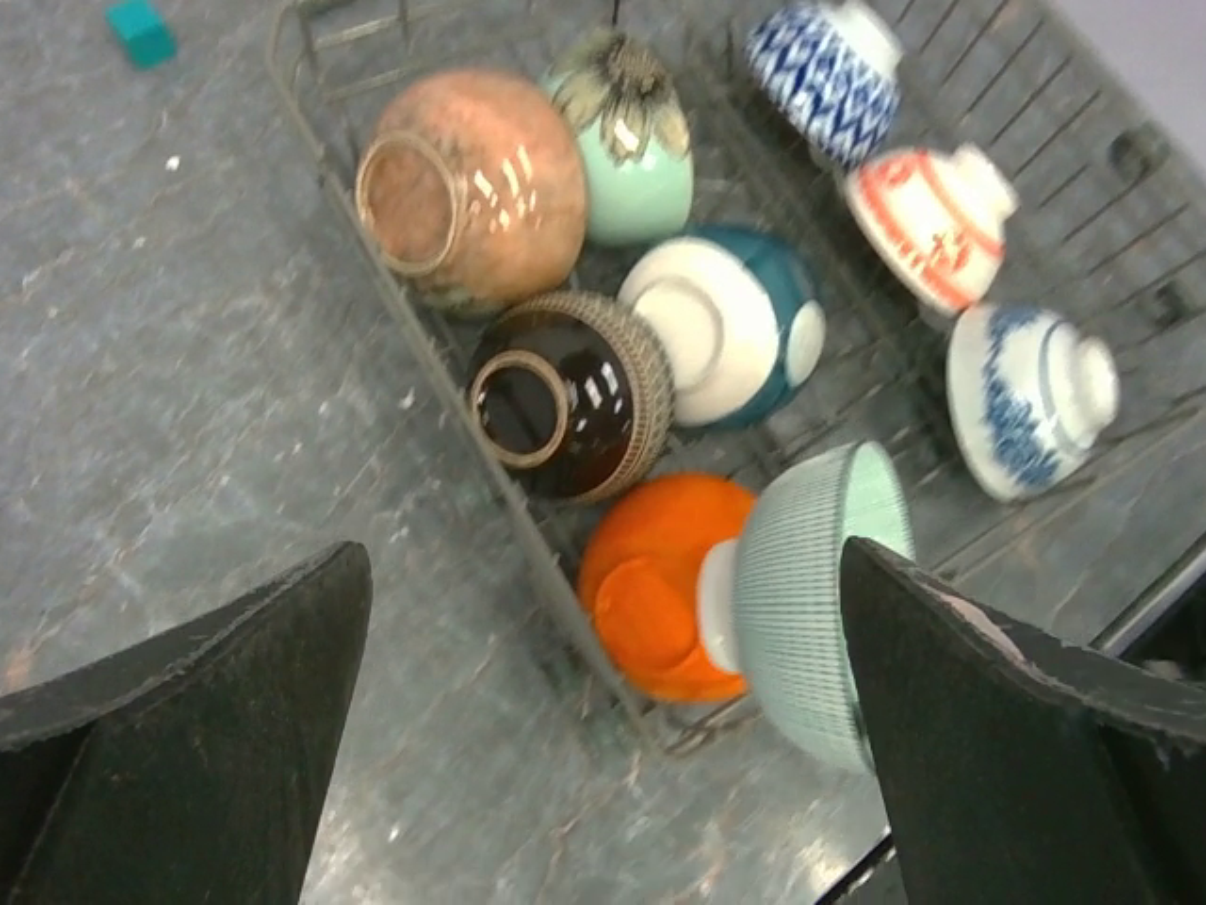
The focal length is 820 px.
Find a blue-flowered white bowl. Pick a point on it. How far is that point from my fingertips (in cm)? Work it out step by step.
Where the fingertips would meet: pixel (601, 557), depth ≈ 14.9 cm
Blue-flowered white bowl: pixel (1035, 381), depth ≈ 43.0 cm
Forward = object depth − fingertip depth = 43.0 − 14.9 = 28.1 cm
Right of the fingertips ≈ 22.7 cm
Down from the fingertips ≈ -5.7 cm
Total distance = √(forward² + right² + down²) = √(28.1² + 22.7² + (-5.7)²) = 36.6 cm
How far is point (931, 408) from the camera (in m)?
0.517
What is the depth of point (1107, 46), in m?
0.643
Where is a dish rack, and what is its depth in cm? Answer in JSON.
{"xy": [1135, 255], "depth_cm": 57.9}
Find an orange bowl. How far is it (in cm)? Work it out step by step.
Location: (679, 513)
Edge pixels: (658, 697), (669, 475)
Apparent size = √((669 − 658)² + (697 − 475)²) = 222 px
Physical size ≈ 10.5 cm
Distance = focal length × physical size ÷ apparent size = 820 × 10.5 ÷ 222 = 38.8 cm
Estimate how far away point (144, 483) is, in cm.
42.7
